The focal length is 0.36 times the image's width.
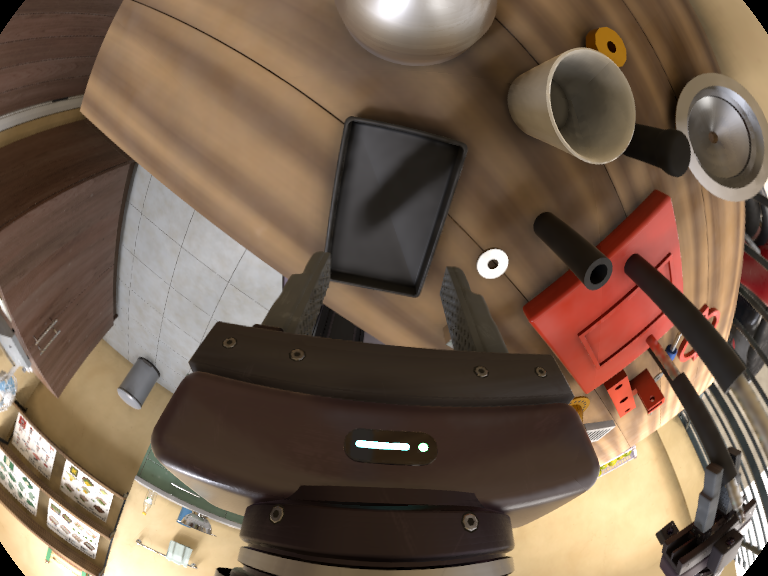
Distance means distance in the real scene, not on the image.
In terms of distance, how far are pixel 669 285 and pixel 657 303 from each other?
16 millimetres

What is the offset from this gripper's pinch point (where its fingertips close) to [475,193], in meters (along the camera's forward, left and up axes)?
(0.005, -0.058, 0.054)

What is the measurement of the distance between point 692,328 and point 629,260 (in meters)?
0.081

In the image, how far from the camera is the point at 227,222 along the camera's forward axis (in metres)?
0.184

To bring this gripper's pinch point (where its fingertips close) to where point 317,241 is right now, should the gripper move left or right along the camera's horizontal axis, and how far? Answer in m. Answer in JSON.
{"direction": "left", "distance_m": 0.049}

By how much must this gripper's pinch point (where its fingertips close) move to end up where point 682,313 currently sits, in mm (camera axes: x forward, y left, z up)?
(-60, -192, -25)

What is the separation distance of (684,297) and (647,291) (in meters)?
0.034

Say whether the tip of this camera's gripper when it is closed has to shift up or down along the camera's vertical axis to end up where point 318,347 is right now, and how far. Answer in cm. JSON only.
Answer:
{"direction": "down", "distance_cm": 2.5}

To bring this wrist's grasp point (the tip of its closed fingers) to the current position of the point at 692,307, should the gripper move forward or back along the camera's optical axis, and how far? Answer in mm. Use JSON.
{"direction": "back", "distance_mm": 65}

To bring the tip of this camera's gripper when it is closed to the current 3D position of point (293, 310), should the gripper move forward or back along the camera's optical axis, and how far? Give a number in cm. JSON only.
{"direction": "back", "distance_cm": 5.8}

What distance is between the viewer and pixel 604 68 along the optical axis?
0.241 ft

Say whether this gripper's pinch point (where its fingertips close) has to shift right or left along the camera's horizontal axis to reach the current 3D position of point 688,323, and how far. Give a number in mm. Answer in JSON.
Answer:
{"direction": "right", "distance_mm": 191}

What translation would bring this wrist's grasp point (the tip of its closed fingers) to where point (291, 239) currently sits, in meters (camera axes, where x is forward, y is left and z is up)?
(0.028, 0.069, 0.027)

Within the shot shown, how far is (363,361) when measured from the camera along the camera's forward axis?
71 mm

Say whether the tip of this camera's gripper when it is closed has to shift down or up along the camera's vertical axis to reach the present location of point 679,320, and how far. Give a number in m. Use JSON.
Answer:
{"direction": "down", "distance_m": 0.030}

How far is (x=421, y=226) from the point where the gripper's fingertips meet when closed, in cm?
4.3

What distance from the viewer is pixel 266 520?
0.108ft

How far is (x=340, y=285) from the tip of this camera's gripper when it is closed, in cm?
6.1

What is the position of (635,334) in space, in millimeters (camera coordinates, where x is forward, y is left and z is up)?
(208, -270, -50)

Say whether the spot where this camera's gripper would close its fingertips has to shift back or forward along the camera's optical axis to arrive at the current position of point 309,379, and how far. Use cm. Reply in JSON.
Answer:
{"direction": "back", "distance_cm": 10.0}
